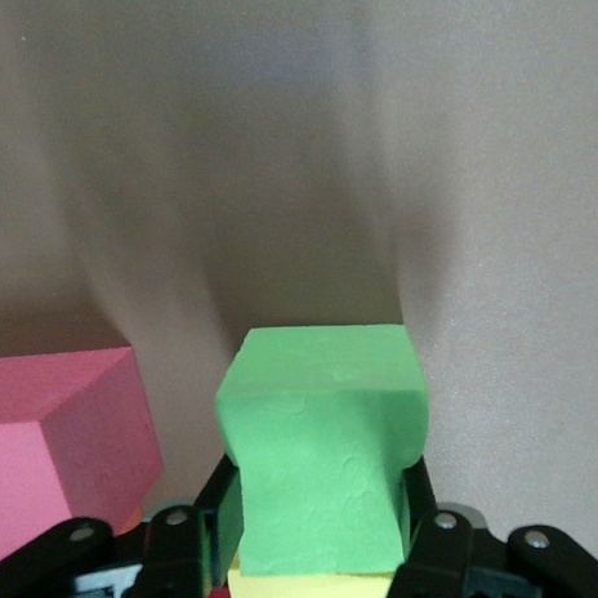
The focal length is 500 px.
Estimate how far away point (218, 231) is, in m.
0.187
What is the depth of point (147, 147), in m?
0.179
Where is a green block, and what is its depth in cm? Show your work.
Pixel: (324, 409)
Edges: (227, 452), (422, 448)
Span in the image = √((422 - 227)² + (452 - 448)²) = 195 px
Physical span ≈ 5.4 cm
Distance from the camera = focal length × physical span / span in the image = 500 × 5.4 / 195 = 13.8 cm
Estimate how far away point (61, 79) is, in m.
0.173
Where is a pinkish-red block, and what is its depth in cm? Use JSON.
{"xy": [49, 441], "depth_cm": 15.2}
